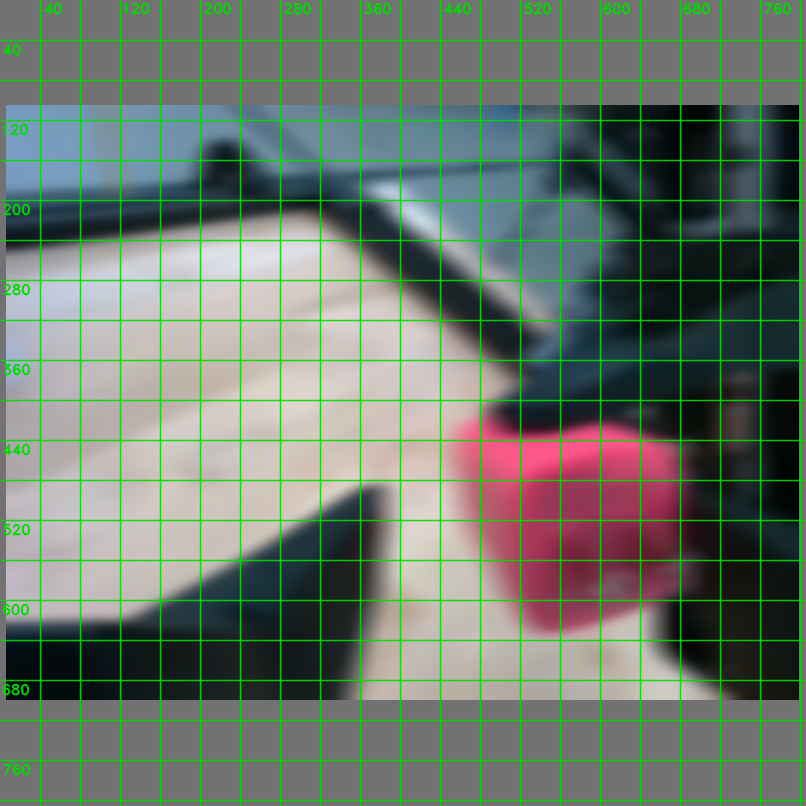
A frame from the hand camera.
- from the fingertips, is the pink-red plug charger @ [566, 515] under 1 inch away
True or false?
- true
